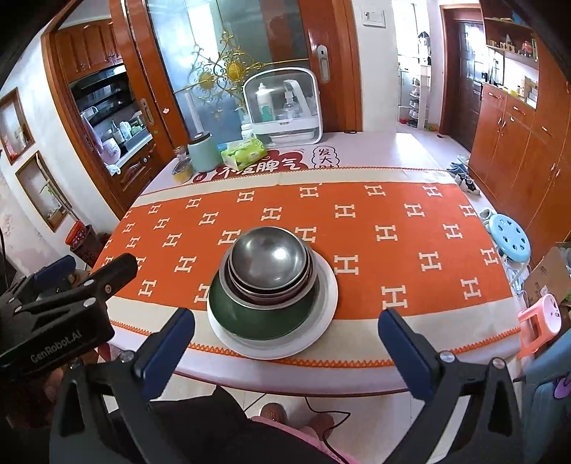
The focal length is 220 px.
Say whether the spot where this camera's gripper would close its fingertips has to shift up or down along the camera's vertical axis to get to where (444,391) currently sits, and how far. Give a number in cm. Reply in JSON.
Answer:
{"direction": "down", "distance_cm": 1.7}

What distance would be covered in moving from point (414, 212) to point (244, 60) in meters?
0.812

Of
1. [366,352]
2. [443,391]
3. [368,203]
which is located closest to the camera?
[443,391]

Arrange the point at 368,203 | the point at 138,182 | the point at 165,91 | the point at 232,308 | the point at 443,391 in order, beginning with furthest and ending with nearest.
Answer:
the point at 138,182
the point at 165,91
the point at 368,203
the point at 232,308
the point at 443,391

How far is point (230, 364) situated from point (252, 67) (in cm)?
94.8

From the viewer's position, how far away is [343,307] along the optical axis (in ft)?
1.114

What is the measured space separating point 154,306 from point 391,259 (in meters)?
0.492

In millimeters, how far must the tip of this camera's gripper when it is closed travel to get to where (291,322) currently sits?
189

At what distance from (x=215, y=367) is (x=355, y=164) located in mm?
633

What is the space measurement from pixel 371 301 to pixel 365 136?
687 mm

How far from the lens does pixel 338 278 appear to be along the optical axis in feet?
1.236

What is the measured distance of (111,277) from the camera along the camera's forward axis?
97mm

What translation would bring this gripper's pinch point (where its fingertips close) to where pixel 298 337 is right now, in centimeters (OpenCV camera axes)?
(1.6, 9.7, 17.0)

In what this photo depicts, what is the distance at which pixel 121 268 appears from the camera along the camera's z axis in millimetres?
108

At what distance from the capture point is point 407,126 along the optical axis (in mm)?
2526

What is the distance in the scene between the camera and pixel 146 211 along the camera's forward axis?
648mm

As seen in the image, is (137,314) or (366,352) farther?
(137,314)

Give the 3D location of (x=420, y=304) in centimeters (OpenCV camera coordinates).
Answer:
(22.8, 9.9, 31.2)

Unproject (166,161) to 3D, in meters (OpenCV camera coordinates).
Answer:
(-0.648, -0.461, 0.992)

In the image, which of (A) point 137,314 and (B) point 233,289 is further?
(A) point 137,314

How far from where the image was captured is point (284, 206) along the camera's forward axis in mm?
528

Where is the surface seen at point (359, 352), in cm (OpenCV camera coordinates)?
(10.9, 15.9, 28.6)

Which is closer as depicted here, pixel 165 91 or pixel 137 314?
pixel 137 314

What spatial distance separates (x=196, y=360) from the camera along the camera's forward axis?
31.3 centimetres

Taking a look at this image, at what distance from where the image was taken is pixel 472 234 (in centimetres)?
37.2

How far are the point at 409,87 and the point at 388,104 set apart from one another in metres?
2.708

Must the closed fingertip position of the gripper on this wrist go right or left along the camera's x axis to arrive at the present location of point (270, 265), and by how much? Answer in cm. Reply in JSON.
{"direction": "left", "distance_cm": 2.4}
